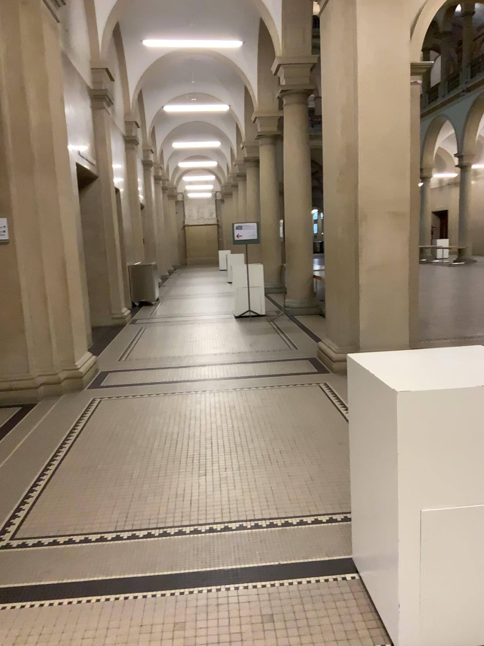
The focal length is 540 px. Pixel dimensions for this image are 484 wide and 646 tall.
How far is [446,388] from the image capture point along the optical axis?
179 cm

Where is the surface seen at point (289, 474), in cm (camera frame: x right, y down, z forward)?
(30, 98, 345)

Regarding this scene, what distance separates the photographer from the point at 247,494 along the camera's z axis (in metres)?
3.19

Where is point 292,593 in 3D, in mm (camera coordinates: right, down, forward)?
(211, 1158, 2297)

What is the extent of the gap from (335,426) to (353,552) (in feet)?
6.40

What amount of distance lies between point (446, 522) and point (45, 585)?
5.80ft

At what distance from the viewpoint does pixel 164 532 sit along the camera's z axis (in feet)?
9.27

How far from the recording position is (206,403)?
4949 mm

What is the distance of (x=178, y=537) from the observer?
9.08 feet

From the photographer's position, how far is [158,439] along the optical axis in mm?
4145

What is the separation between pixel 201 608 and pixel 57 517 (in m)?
1.19

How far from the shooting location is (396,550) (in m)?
1.87

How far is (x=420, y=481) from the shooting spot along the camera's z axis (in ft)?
5.96

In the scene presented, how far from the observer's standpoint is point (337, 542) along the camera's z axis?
8.77ft

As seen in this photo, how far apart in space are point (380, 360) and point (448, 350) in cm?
34

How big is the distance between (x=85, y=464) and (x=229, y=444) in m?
1.02

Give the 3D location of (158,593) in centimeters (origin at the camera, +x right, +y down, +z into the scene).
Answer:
(-37, 118, 234)
